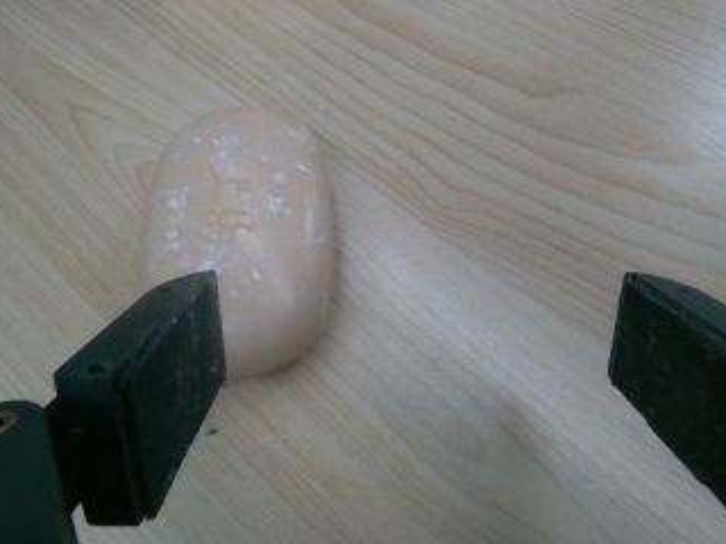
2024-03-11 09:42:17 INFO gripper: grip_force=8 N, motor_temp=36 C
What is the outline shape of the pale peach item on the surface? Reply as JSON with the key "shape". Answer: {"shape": "rounded oval"}
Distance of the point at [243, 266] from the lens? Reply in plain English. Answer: It's roughly 13 cm from the lens.
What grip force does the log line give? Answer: 8 N
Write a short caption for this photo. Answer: Soap bar near gripper fingers
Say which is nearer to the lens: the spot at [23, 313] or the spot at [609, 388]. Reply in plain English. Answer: It's the spot at [609, 388].
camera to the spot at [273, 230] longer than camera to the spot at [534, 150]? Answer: no
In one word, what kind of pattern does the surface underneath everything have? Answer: Woodgrain
